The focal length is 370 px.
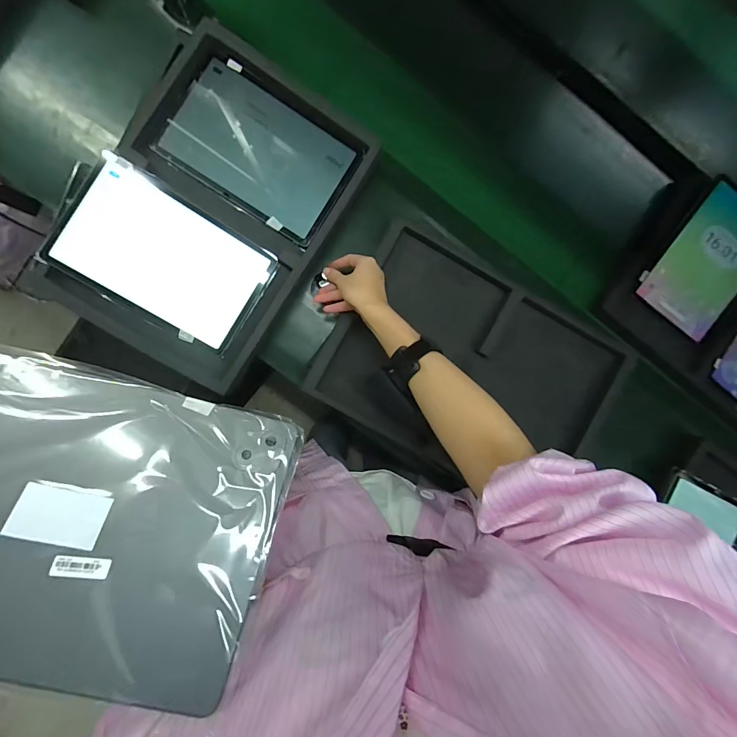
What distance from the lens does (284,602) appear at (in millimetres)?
256

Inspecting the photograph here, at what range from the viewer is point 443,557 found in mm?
327

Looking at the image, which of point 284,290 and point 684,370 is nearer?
point 284,290

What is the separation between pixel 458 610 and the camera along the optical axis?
21.2 cm

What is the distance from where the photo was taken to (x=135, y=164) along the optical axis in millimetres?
508

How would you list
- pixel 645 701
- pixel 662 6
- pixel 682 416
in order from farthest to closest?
pixel 662 6
pixel 682 416
pixel 645 701

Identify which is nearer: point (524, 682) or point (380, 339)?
point (524, 682)

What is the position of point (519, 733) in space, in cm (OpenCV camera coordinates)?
(6.3, 15.1, 15.4)

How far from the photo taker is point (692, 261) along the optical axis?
2.371 ft

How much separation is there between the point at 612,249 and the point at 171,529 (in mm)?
783

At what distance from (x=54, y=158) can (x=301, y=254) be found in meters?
0.435

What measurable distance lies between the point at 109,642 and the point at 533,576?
0.245 meters

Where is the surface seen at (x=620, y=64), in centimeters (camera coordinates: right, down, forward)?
(78.5, -94.8, 115.9)

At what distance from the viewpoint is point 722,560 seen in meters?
0.197

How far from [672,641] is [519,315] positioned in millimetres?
463

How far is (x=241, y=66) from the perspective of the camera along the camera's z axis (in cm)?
53.9

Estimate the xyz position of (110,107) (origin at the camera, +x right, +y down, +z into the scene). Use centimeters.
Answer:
(-40.9, -41.4, 59.0)

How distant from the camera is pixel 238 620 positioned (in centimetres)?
21.8

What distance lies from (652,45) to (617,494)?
1.464 metres

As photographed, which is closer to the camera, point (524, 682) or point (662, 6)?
point (524, 682)

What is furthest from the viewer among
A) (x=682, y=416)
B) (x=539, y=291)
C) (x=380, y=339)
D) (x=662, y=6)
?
(x=662, y=6)

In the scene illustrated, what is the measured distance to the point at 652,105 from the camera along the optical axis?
3.598 feet

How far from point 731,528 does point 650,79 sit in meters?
1.225
